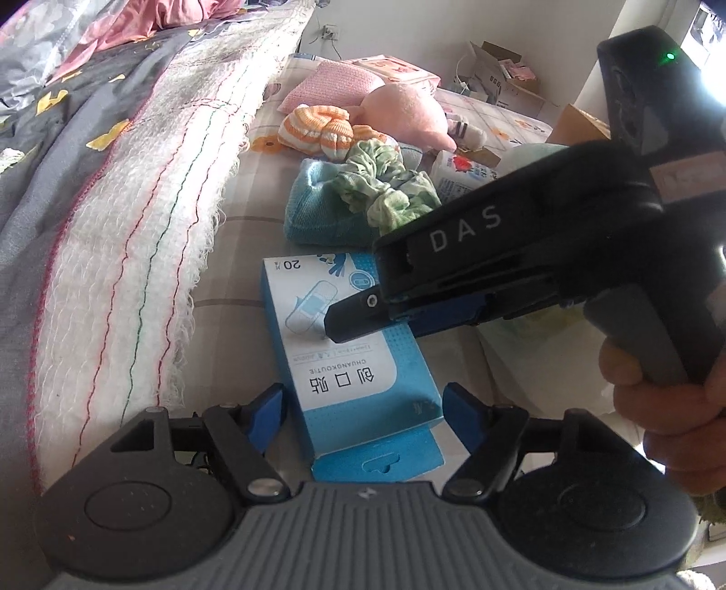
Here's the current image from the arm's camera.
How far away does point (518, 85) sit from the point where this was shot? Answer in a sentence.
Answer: Point (518, 85) sits about 1.341 metres away.
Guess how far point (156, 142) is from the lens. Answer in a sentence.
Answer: It's about 0.173 metres away.
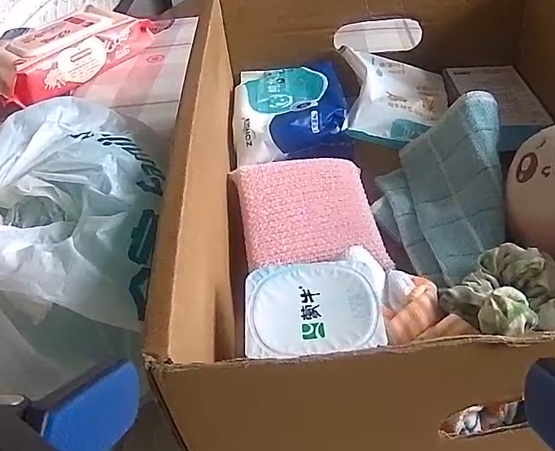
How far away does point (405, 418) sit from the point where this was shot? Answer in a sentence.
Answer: Point (405, 418) sits about 0.233 metres away.
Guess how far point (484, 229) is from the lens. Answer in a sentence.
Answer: It's about 0.359 metres away.
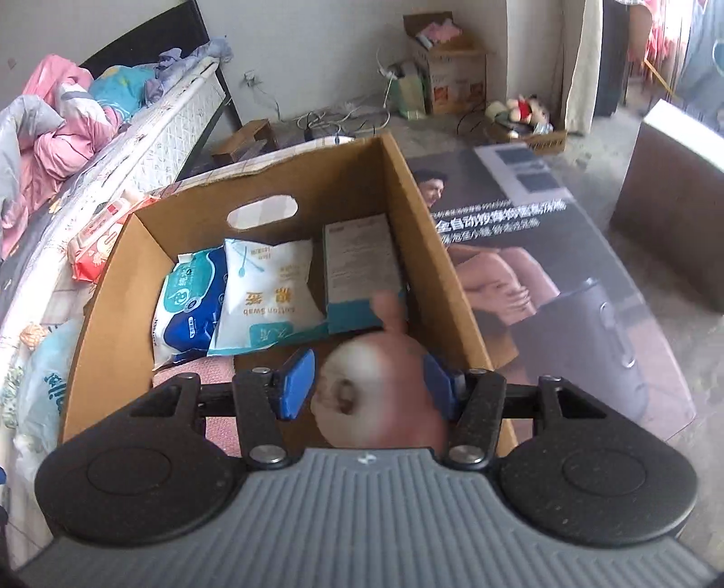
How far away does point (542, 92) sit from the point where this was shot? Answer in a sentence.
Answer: Point (542, 92) sits about 1.197 metres away.
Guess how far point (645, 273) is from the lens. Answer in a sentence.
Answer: It's about 0.790 metres away.
